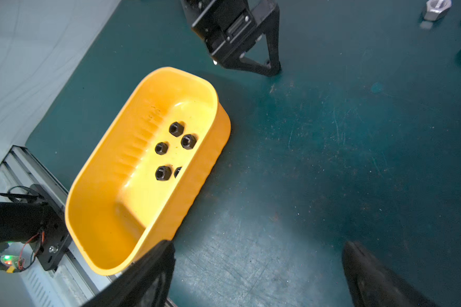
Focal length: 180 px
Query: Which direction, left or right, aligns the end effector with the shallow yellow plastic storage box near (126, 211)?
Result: Left.
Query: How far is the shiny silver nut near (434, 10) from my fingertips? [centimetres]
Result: Approx. 34.9 centimetres.
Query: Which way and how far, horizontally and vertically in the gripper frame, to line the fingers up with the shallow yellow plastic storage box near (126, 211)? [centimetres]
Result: Left 21.1 centimetres, down 12.4 centimetres.
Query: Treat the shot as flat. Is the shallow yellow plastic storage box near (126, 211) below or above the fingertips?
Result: Above.
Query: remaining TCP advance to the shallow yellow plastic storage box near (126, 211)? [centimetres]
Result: Approx. 15.6 centimetres.
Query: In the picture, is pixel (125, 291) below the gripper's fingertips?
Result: Yes.
